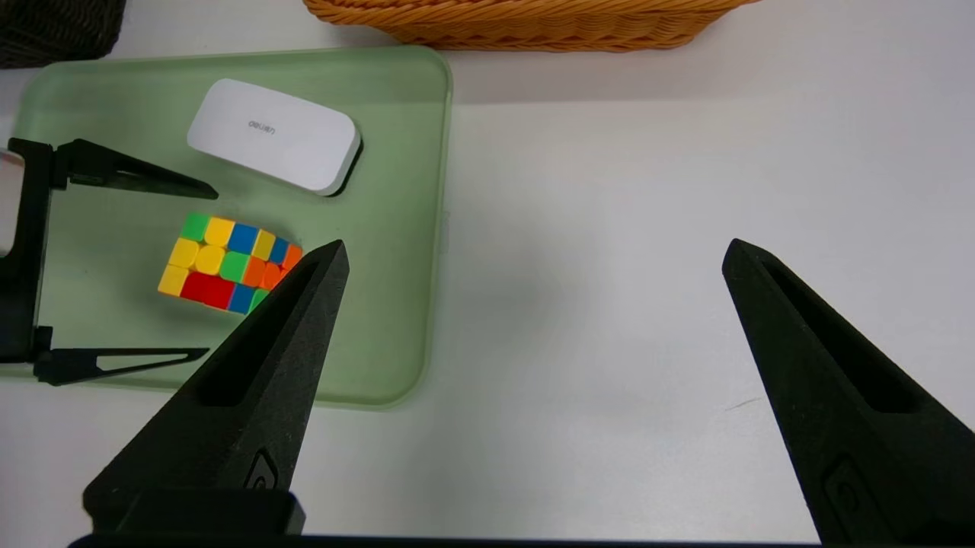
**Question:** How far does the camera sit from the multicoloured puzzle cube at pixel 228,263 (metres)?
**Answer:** 0.306 meters

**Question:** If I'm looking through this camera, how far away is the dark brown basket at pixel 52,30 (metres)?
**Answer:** 0.387 meters

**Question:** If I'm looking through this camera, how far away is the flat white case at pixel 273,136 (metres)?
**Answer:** 0.350 meters

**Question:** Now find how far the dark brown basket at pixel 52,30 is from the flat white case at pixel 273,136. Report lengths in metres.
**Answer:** 0.216 meters

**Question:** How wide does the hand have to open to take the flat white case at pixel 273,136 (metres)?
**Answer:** 0.061 meters

